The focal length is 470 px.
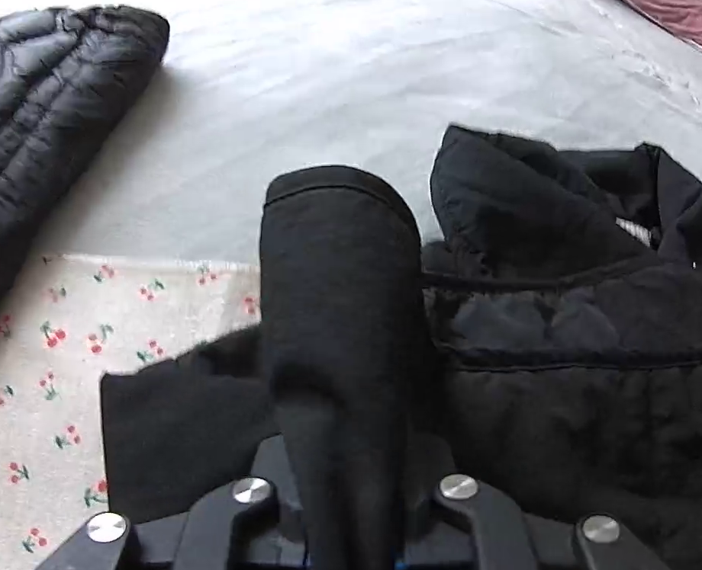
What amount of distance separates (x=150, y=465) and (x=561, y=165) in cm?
27.7

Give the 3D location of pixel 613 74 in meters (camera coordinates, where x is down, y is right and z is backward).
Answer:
(-0.294, 0.364, -0.534)

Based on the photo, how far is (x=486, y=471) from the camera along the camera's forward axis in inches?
6.00

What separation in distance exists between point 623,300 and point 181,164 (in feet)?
0.917

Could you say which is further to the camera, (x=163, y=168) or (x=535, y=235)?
(x=163, y=168)

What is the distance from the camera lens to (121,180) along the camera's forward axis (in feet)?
0.924

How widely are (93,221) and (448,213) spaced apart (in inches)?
8.37

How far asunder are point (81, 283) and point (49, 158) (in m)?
0.088

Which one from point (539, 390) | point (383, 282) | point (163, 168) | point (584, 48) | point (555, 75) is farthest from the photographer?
point (584, 48)

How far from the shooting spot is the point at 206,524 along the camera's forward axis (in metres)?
0.069

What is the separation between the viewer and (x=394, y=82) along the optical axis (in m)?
0.401

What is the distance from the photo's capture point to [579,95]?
1.501 ft

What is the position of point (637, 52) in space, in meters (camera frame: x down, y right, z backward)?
(-0.418, 0.512, -0.653)

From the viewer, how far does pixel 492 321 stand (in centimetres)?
20.0

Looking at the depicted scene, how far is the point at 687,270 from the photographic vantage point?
0.213 metres

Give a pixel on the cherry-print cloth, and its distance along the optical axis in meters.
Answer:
(13, 428), 0.171 meters

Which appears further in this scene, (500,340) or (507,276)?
(507,276)

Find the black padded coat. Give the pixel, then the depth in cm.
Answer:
(675, 381), 16.8 cm

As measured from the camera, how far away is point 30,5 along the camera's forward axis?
0.506m
